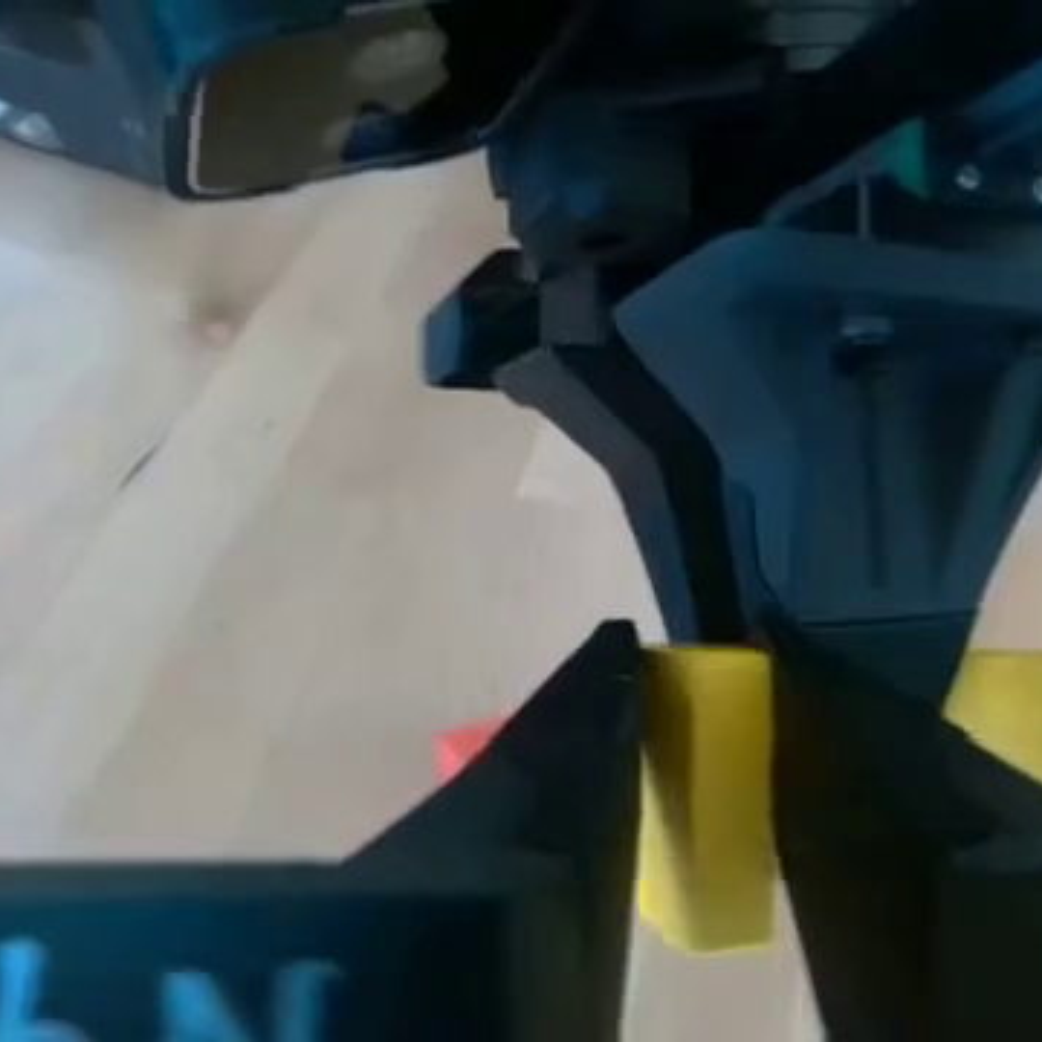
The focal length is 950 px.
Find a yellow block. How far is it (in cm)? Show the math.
Pixel: (710, 855)
Edge pixels: (706, 649), (706, 950)
Apparent size = 950 - 649 = 301 px
Physical size ≈ 3.2 cm
Distance from the camera = focal length * physical size / apparent size = 950 * 3.2 / 301 = 10.1 cm
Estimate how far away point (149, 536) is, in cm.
36.0
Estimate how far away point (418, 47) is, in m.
0.11
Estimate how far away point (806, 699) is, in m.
0.09
